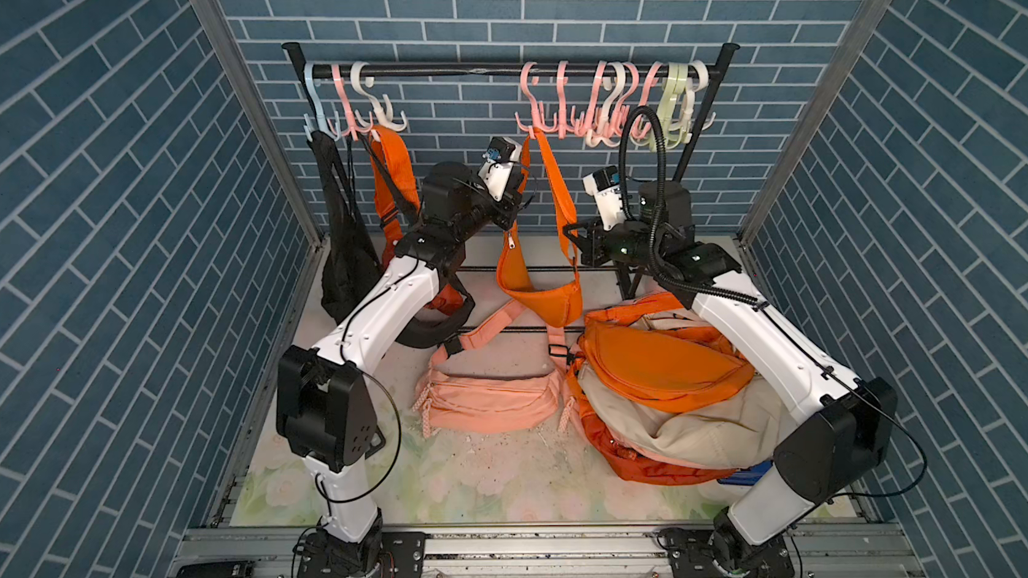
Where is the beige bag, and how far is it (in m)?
(741, 431), 0.689 m
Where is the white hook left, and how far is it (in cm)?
(379, 116), 72.8 cm
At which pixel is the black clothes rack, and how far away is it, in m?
(303, 69), 0.638 m
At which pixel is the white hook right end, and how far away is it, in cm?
(698, 74), 65.5 cm
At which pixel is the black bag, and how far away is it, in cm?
(355, 256), 87.5 cm
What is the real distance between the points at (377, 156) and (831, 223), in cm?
91.6
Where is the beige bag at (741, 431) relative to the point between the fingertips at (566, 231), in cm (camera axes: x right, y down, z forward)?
25.7, 31.4, -9.4
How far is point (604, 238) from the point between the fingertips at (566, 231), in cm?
10.2
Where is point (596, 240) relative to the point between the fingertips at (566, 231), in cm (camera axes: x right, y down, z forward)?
3.5, 2.4, -9.8
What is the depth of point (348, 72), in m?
0.647
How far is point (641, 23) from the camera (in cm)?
85.0
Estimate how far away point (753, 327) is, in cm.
51.1
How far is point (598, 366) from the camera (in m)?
0.845
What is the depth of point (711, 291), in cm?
54.3
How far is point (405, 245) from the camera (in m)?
0.619
